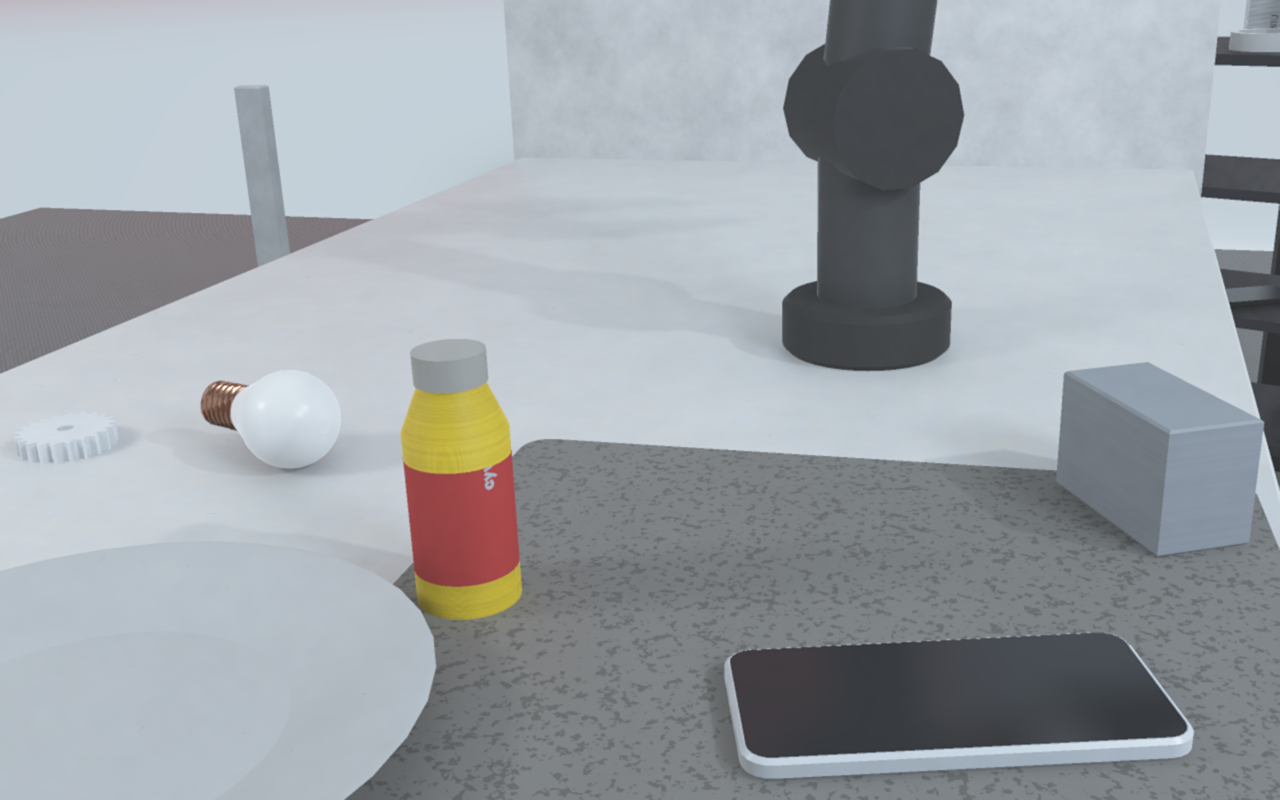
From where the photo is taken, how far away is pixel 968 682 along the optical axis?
0.472 metres

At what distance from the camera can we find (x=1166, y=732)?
1.440ft

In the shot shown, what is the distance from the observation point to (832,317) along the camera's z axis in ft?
2.710

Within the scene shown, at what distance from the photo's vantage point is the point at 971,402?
77.0cm

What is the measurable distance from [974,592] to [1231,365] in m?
0.359

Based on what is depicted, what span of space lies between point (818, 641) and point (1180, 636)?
138 millimetres

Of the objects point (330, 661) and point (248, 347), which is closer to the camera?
point (330, 661)

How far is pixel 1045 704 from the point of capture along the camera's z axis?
0.457 m

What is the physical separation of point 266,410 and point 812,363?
34.3cm

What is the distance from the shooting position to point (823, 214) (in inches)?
32.98

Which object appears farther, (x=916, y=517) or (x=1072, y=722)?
(x=916, y=517)

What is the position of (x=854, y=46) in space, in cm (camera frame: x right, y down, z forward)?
(12.7, -20.9, 79.0)

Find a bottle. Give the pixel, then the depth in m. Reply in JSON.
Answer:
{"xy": [459, 484], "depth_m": 0.526}

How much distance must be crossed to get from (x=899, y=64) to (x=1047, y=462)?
0.824 feet

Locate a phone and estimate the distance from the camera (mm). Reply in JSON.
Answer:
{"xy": [949, 706], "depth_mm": 458}

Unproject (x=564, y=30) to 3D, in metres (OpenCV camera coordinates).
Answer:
(-0.090, -0.442, 1.600)

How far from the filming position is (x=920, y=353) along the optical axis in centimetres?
83.0

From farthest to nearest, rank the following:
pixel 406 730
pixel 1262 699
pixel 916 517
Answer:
pixel 916 517 → pixel 1262 699 → pixel 406 730

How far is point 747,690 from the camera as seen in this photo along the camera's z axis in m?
0.472
